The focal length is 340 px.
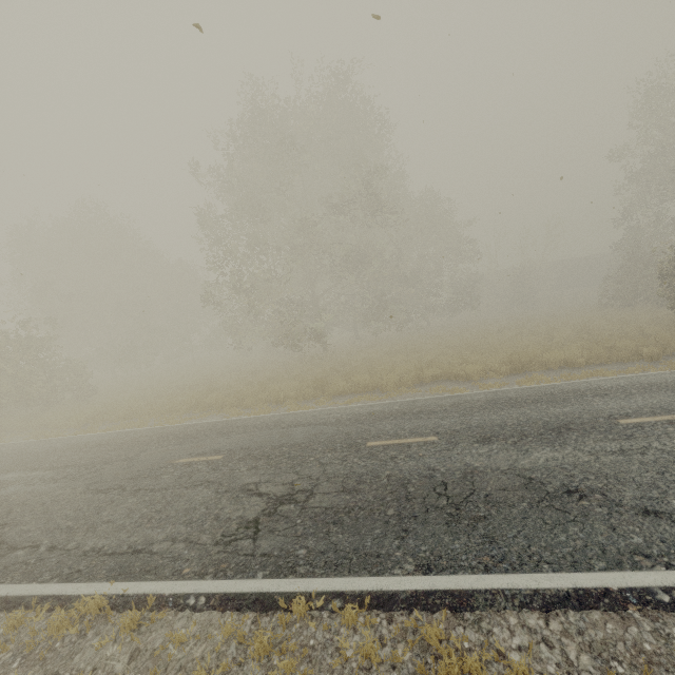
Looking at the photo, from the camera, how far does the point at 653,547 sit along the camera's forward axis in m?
3.69

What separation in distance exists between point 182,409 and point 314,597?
12.6 meters

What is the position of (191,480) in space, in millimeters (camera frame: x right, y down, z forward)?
(-3052, 2986, 7051)

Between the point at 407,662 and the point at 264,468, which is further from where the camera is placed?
the point at 264,468

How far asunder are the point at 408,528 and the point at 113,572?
4.15 meters

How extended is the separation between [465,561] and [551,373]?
993 cm

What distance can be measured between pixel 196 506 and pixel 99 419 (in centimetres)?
1242

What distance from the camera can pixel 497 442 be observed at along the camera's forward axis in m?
6.56

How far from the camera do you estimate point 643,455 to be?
5355 mm

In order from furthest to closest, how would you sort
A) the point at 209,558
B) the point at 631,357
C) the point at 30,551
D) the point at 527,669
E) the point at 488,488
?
the point at 631,357 → the point at 30,551 → the point at 488,488 → the point at 209,558 → the point at 527,669

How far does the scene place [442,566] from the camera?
3.90 meters

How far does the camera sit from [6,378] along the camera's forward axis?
1686 cm

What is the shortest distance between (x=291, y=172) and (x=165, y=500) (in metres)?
18.7

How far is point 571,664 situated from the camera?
2.87 meters

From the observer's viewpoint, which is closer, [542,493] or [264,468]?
[542,493]

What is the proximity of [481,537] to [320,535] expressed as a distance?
83.9 inches

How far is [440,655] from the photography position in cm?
309

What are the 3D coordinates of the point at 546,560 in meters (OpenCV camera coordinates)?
(2.33, 2.48, 3.76)

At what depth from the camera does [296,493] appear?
19.4 ft

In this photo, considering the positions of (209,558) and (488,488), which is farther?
(488,488)

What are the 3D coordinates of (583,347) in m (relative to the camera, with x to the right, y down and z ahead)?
(9.66, 0.39, 13.23)

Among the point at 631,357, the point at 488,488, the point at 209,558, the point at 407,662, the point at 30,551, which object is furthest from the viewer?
the point at 631,357

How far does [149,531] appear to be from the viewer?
5.51 metres
